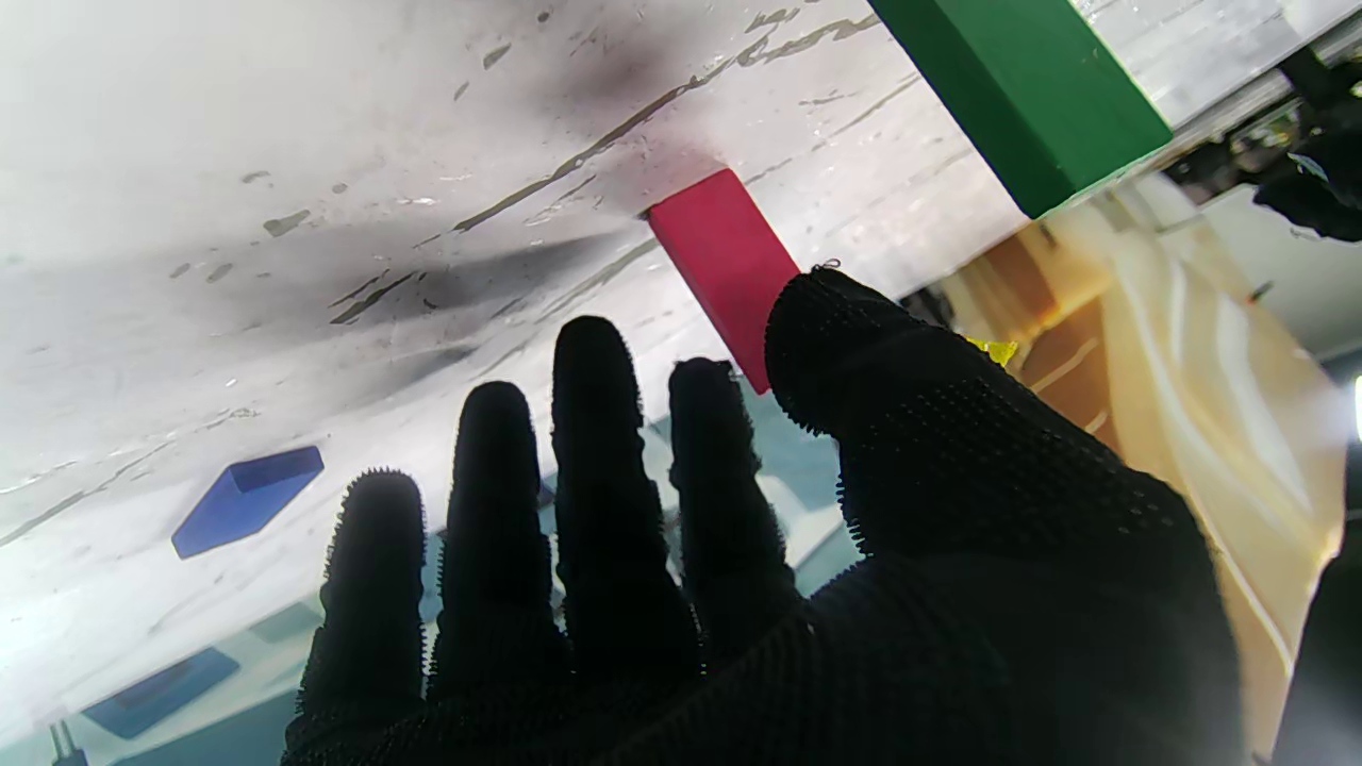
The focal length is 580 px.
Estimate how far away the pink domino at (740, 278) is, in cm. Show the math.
Physical span ≈ 2.0 cm
Edges: (700, 305), (786, 250)
Apparent span = sqrt((786 - 700)^2 + (305 - 250)^2) = 102 px
Depth = focal length * physical span / apparent span = 580 * 2.0 / 102 = 11.4 cm
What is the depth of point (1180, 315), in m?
1.699
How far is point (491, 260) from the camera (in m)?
0.096
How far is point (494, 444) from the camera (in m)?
0.122
